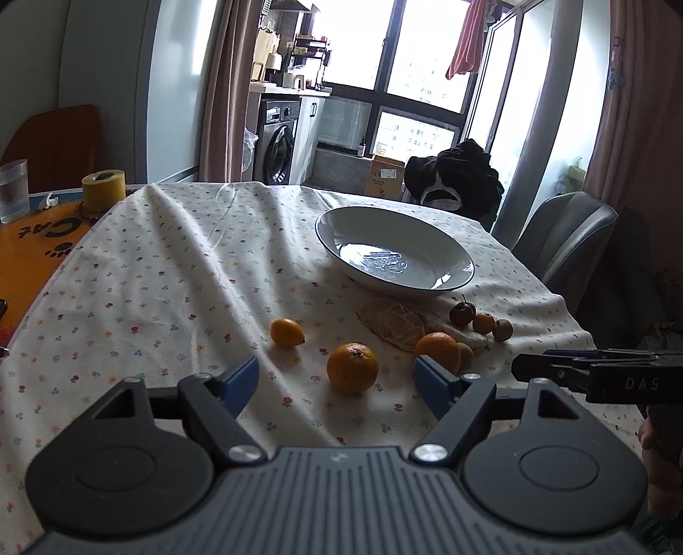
Q: distance the surface at 298,87 and the surface at 342,141
In meters, please.
A: 0.98 m
Q: How far apart are the surface at 187,319 and the surface at 169,52 in real space, point to point (meters)?
A: 0.96 m
Q: How far is the surface at 298,87 from where the picture was taken (meters)?
A: 1.88 m
Q: What's the depth of the surface at 342,141 in this frame (meters)?
A: 2.81 m
Q: How far off is the surface at 187,319 from whoever took this picture (meters)?
A: 0.26 m
Q: how far away is the surface at 418,408 from the camera in this shot
In meters, please.
A: 0.23 m
Q: Tell me: the surface at 240,137 or the surface at 457,142, which is nearer the camera?
A: the surface at 240,137
